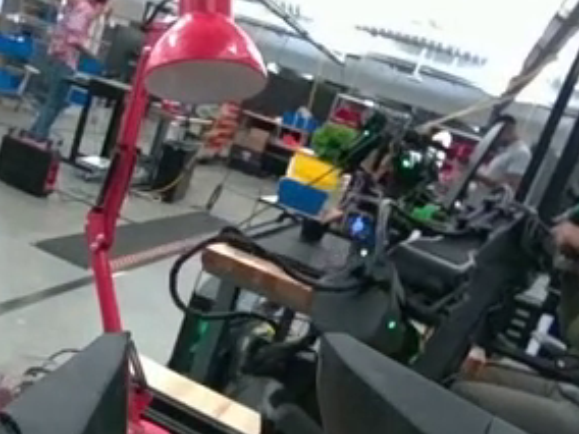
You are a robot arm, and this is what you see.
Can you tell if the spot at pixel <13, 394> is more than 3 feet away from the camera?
No
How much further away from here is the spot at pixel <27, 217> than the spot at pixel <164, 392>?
12 feet
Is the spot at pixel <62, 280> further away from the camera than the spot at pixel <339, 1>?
No
